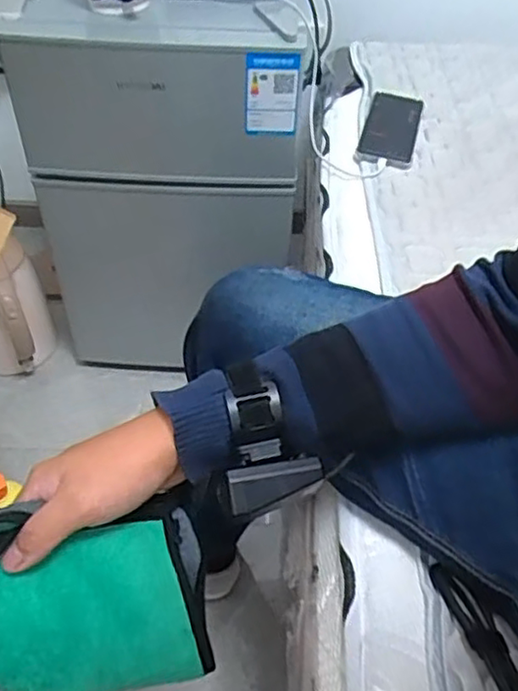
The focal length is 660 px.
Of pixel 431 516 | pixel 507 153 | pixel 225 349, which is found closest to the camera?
pixel 431 516

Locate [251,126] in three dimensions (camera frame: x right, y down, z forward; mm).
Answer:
(-10, -295, 873)

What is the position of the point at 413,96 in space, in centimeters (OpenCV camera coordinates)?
(24.1, -38.8, 100.5)

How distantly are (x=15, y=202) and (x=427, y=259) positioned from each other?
43.68 inches

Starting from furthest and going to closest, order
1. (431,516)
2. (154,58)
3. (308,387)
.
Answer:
(154,58) > (431,516) > (308,387)

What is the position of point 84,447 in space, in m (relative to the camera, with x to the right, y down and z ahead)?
(-0.116, 0.067, 0.440)

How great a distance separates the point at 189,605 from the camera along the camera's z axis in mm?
465

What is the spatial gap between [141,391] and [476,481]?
2.790ft

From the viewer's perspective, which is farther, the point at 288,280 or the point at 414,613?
the point at 288,280

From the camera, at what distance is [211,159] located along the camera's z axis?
1.04 meters

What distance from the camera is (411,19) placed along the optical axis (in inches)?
45.04

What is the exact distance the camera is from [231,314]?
0.56 metres

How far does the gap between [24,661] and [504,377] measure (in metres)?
0.36

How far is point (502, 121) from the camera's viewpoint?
989 millimetres

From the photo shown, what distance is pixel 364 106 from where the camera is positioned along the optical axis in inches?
38.75

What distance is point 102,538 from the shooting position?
439 millimetres

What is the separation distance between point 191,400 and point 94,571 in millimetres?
127

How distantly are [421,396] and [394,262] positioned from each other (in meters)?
0.35

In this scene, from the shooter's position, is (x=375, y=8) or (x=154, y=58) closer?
(x=154, y=58)

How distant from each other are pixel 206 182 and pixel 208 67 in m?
0.16

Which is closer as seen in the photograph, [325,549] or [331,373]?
[331,373]

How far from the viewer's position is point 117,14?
0.86 metres

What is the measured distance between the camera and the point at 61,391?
1241mm
